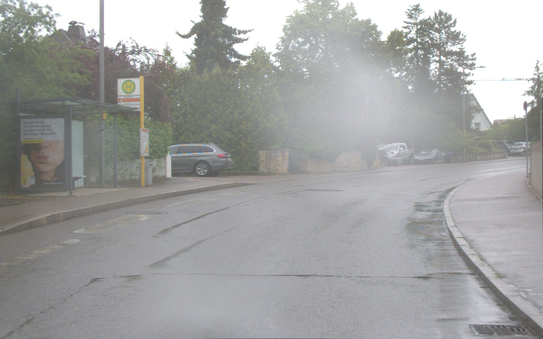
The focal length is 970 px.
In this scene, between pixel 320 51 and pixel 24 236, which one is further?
pixel 320 51

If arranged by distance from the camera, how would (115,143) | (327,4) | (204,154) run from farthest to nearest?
(327,4)
(204,154)
(115,143)

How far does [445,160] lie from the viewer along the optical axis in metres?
77.5

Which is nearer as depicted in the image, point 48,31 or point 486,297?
point 486,297

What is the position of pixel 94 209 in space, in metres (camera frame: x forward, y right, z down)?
(20.48, -3.70, 0.91)

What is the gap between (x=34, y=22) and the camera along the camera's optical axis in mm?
22553

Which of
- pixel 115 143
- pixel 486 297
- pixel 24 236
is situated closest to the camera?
pixel 486 297

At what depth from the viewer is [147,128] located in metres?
33.0

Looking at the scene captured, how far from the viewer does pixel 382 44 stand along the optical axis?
53.7m

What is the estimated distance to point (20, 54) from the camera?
22.5 meters

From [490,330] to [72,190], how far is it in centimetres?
1916

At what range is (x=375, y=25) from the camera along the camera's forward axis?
5329 cm

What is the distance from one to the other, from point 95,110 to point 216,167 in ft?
44.6

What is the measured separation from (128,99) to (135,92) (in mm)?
299

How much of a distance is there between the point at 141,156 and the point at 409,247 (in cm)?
1912

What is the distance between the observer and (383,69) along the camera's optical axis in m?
52.9

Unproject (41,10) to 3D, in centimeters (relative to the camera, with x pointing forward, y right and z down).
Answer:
(2329, -548, -373)

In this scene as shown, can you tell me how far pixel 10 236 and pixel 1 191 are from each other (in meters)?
8.40

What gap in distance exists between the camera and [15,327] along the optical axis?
810 centimetres

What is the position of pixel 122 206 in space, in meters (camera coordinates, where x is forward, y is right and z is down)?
(22.20, -3.38, 0.91)

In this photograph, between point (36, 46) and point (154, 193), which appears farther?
point (154, 193)

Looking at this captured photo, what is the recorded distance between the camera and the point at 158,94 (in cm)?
3431

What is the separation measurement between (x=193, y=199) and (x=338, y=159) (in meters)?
29.9
